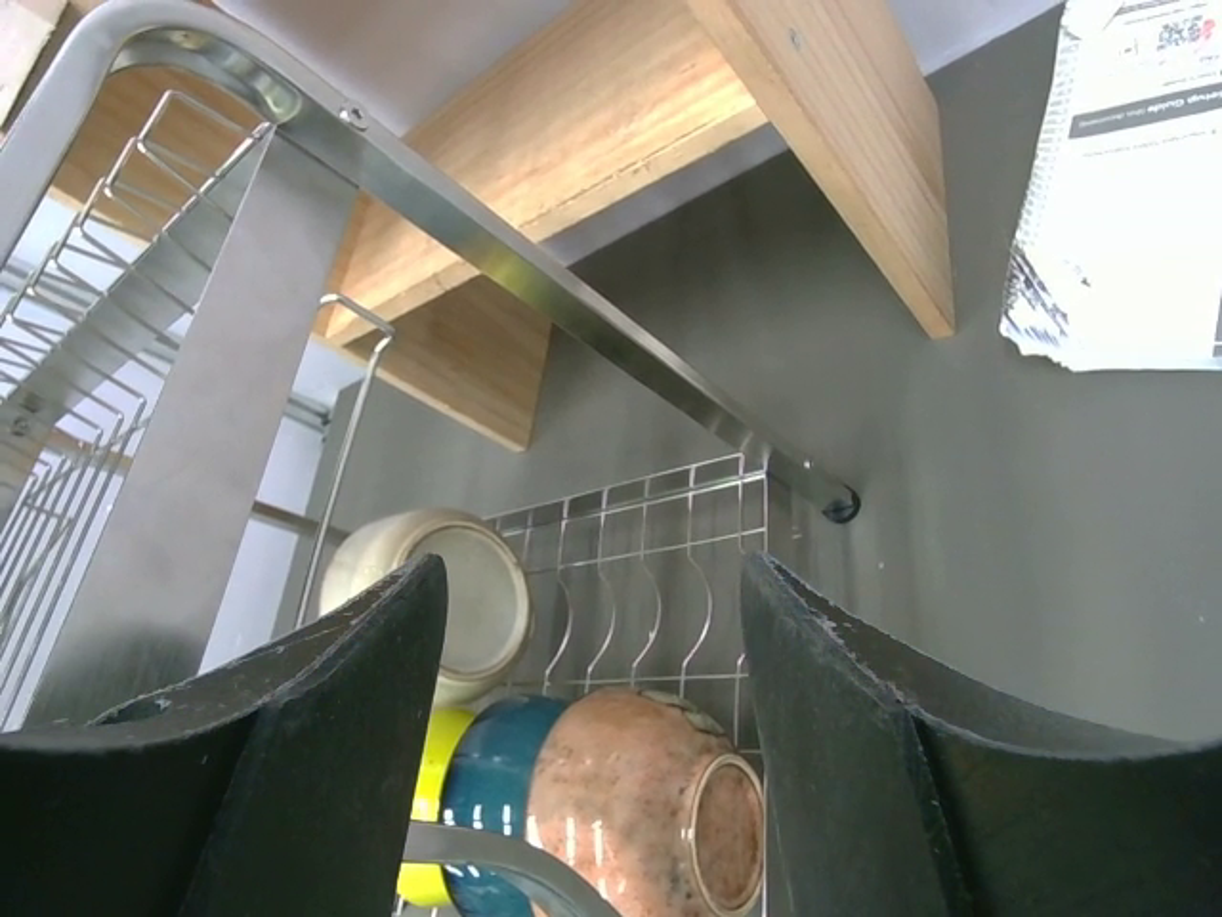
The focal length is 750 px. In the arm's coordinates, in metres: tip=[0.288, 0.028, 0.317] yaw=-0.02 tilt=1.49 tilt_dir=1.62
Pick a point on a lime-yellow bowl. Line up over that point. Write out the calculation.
Lime-yellow bowl: pixel (422, 887)
Going straight down, the gripper lands at: (1020, 788)
Offset right in the picture ≈ -0.292 m
Offset up in the picture ≈ -0.032 m
Picture right, in the arm's axes = (cos(yaw), sin(yaw)) = (cos(-0.02), sin(-0.02)) = (1.000, -0.020)
Picture up, in the arm's axes = (-sin(yaw), cos(yaw)) = (0.020, 1.000)
Move = offset right · picture right + offset up · picture up = -0.292 · (1.000, -0.020) + (-0.032) · (0.020, 1.000) = (-0.293, -0.026) m
Target = tip + move = (0.288, 0.028) + (-0.293, -0.026) = (-0.005, 0.002) m
Distance to move = √((-0.293)² + (-0.026)²) = 0.294 m
Lined up already (within 0.02 m)? 0.294 ≥ 0.02, so no
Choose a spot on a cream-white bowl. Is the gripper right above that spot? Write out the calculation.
Cream-white bowl: pixel (489, 600)
Going straight down, the gripper lands at: (1020, 788)
Offset right in the picture ≈ -0.275 m
Offset up in the picture ≈ 0.140 m
Picture right, in the arm's axes = (cos(yaw), sin(yaw)) = (cos(-0.02), sin(-0.02)) = (1.000, -0.020)
Picture up, in the arm's axes = (-sin(yaw), cos(yaw)) = (0.020, 1.000)
Move = offset right · picture right + offset up · picture up = -0.275 · (1.000, -0.020) + 0.140 · (0.020, 1.000) = (-0.272, 0.146) m
Target = tip + move = (0.288, 0.028) + (-0.272, 0.146) = (0.016, 0.174) m
Distance to move = √((-0.272)² + 0.146²) = 0.309 m
Lined up (within 0.02 m)? 0.309 ≥ 0.02, so no
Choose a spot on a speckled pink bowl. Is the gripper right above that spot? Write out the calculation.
Speckled pink bowl: pixel (646, 801)
Going straight down, the gripper lands at: (1020, 788)
Offset right in the picture ≈ -0.110 m
Offset up in the picture ≈ -0.011 m
Picture right, in the arm's axes = (cos(yaw), sin(yaw)) = (cos(-0.02), sin(-0.02)) = (1.000, -0.020)
Picture up, in the arm's axes = (-sin(yaw), cos(yaw)) = (0.020, 1.000)
Move = offset right · picture right + offset up · picture up = -0.110 · (1.000, -0.020) + (-0.011) · (0.020, 1.000) = (-0.110, -0.009) m
Target = tip + move = (0.288, 0.028) + (-0.110, -0.009) = (0.178, 0.019) m
Distance to move = √((-0.110)² + (-0.009)²) = 0.110 m
Lined up (within 0.02 m)? 0.110 ≥ 0.02, so no
